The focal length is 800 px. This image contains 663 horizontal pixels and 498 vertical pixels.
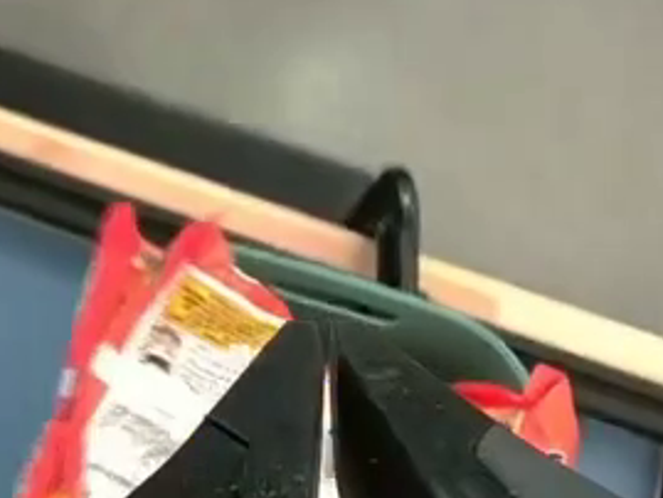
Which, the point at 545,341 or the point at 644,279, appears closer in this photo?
the point at 545,341

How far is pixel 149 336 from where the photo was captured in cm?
22.6

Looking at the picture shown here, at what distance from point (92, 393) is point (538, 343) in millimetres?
209

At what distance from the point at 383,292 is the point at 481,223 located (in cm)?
106.1

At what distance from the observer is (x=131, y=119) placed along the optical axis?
124.0 cm

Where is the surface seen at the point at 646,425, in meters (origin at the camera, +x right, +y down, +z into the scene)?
(0.133, 0.074, 0.354)

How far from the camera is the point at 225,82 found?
1316 millimetres

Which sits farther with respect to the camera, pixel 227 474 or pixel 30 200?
pixel 30 200

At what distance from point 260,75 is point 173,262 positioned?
3.735ft

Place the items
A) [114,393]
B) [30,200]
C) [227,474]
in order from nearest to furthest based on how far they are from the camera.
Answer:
[227,474]
[114,393]
[30,200]

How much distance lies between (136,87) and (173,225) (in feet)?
3.297

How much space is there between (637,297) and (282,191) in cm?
59.7

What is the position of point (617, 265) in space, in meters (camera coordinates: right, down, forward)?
(0.461, 0.025, 1.350)

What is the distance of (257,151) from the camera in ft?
4.143

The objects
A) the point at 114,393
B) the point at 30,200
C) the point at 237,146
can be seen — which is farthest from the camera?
the point at 237,146

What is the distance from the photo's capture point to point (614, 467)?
35.7cm

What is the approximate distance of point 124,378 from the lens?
221 millimetres

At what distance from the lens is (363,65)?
1.375 meters

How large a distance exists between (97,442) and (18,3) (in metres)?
1.256

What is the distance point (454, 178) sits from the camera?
4.403 feet

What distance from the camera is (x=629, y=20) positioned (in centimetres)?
150.5

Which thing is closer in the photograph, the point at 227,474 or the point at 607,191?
the point at 227,474

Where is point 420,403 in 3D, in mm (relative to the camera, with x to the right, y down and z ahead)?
(9, 15, 81)
